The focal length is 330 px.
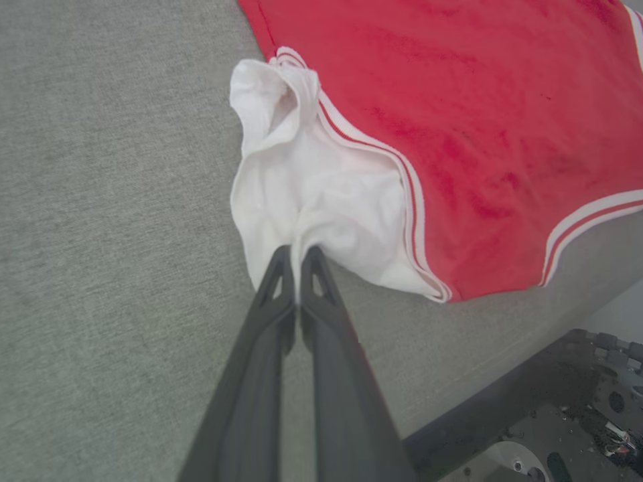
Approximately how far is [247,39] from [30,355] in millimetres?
193

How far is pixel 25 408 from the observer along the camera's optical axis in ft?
0.409

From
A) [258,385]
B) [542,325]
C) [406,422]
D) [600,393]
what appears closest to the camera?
[258,385]

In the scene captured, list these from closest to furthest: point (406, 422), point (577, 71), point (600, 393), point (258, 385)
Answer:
1. point (258, 385)
2. point (406, 422)
3. point (577, 71)
4. point (600, 393)

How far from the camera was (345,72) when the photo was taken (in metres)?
0.192

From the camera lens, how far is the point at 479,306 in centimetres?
18.9

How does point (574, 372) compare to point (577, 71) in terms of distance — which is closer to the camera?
point (577, 71)

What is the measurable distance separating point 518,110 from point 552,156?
0.038m

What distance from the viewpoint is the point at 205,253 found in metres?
0.153

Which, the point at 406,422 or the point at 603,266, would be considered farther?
the point at 603,266

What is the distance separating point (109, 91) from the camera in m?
0.160

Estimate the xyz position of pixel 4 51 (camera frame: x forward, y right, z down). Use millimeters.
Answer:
(156, -167, -100)

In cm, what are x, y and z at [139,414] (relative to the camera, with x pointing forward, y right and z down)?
(13.5, -7.6, 7.3)

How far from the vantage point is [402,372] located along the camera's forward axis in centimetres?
17.1

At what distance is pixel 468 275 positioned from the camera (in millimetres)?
175

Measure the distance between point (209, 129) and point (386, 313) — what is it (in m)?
0.132

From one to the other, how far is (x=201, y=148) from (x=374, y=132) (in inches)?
3.66

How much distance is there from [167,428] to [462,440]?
1.140ft

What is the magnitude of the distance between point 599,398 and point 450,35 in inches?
17.86

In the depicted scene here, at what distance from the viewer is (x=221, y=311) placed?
150 mm

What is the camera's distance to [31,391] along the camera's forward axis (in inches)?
4.97

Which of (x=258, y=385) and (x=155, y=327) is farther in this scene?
(x=155, y=327)

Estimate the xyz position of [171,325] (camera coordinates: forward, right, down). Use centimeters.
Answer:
(14.4, -6.7, 3.7)
